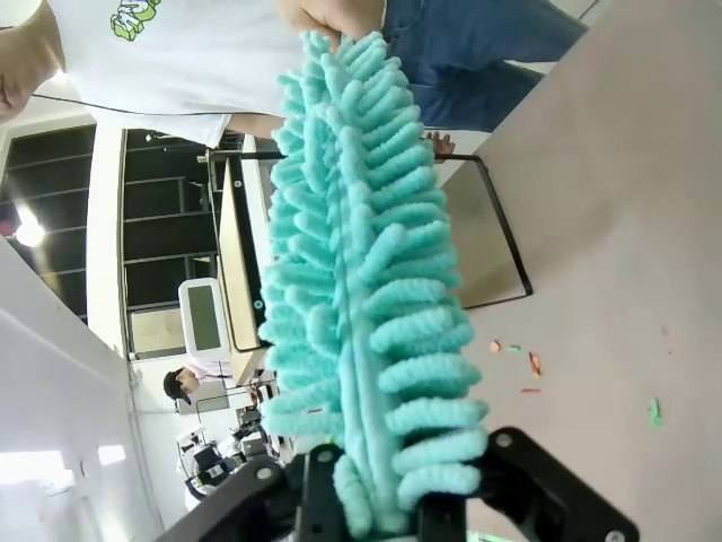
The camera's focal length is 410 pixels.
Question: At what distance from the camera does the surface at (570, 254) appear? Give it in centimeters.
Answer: Depth: 42.3cm.

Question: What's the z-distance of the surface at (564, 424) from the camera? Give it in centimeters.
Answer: 44.9cm from the camera.

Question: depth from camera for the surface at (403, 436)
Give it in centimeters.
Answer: Roughly 9.7cm from the viewpoint.

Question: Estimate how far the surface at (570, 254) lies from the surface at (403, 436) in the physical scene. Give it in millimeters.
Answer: Just about 403mm.

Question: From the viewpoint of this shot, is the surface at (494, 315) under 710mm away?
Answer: yep

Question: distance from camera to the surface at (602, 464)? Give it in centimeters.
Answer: Approximately 39.0cm.

